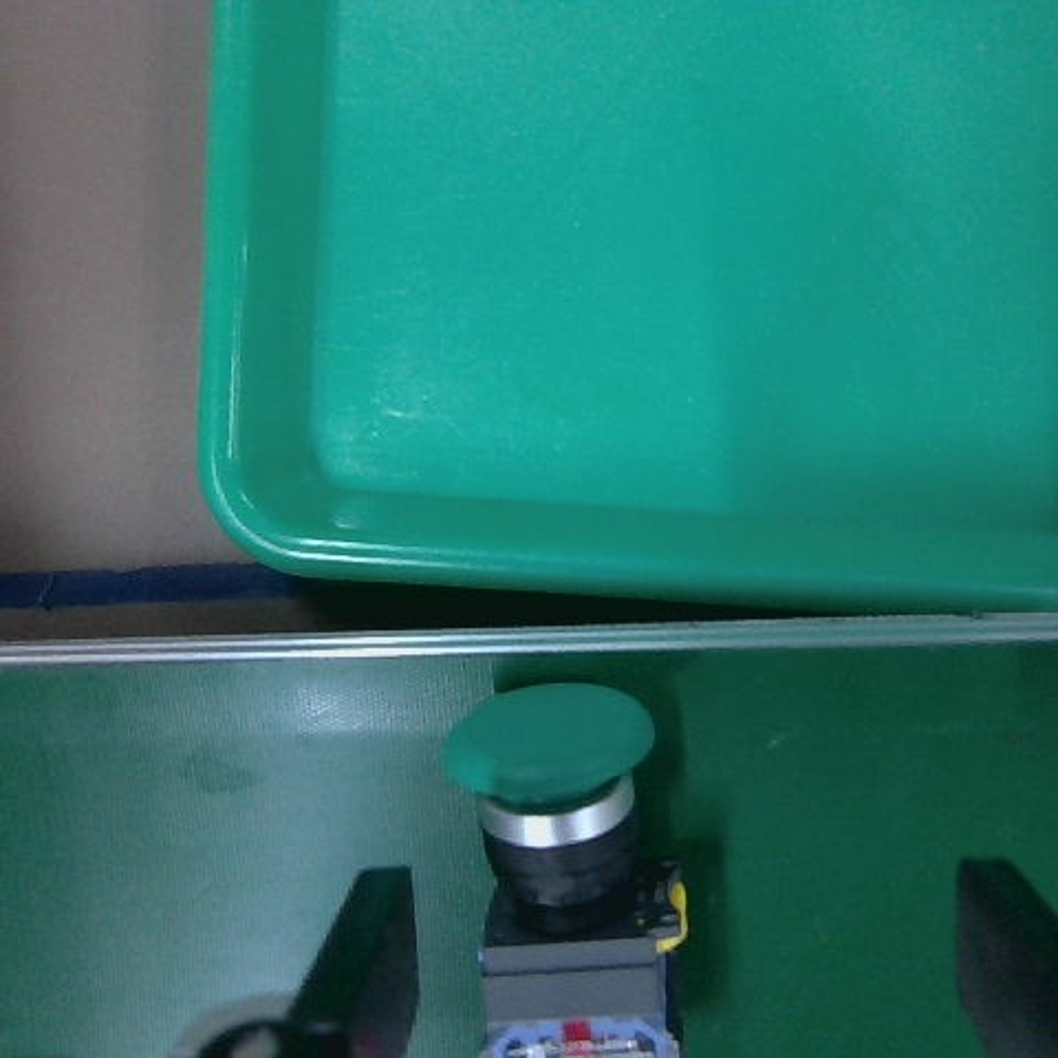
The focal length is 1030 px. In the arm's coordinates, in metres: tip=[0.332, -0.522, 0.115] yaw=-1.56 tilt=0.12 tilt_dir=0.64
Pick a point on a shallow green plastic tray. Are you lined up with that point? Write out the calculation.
Shallow green plastic tray: at (851, 303)
Where the gripper would land: (680, 810)
Gap right in the picture ≈ 0.046 m
Gap up in the picture ≈ 0.113 m
Picture right, in the arm's axes = (cos(yaw), sin(yaw)) = (cos(-1.56), sin(-1.56)) = (0.011, -1.000)
Picture up, in the arm's axes = (-sin(yaw), cos(yaw)) = (1.000, 0.011)
Move = gap right × picture right + gap up × picture up = 0.046 × (0.011, -1.000) + 0.113 × (1.000, 0.011) = (0.114, -0.045) m
Target = tip + move = (0.332, -0.522) + (0.114, -0.045) = (0.446, -0.567) m
Length of the move = √(0.114² + (-0.045)²) = 0.123 m
Lined up (within 0.02 m)? 0.123 ≥ 0.02, so no
